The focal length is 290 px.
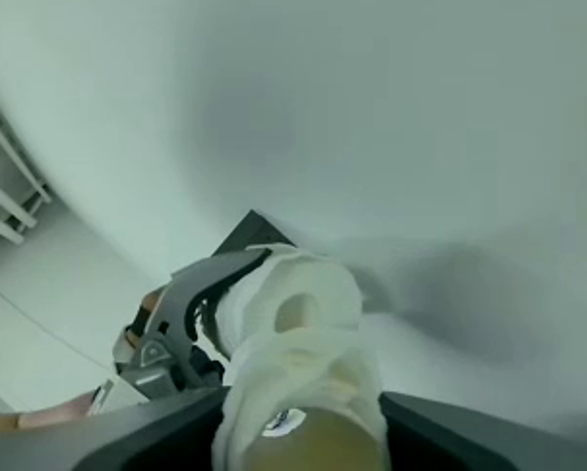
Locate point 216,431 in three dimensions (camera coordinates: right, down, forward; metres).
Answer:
(-0.023, 0.057, 0.075)

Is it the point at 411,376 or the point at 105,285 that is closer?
the point at 411,376

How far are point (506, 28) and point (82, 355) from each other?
275.8cm

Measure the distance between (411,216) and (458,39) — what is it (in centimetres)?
11.5

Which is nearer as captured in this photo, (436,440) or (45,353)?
(436,440)

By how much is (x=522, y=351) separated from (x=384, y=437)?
8.91 inches

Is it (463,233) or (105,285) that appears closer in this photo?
(463,233)

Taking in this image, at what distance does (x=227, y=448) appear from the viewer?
0.07 m

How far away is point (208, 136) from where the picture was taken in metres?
0.28

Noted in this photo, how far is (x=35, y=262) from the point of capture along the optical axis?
199.8 centimetres

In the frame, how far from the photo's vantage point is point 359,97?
0.505 feet

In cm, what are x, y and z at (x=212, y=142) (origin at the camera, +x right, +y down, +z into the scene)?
(-8.1, -9.2, 28.1)

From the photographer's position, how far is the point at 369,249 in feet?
0.81

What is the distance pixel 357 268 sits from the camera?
0.28 m

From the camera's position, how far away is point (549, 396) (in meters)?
0.22

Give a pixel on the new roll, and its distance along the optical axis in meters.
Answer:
(297,295), 0.206 meters

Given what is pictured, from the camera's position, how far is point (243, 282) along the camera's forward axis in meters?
0.21

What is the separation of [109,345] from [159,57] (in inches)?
96.97
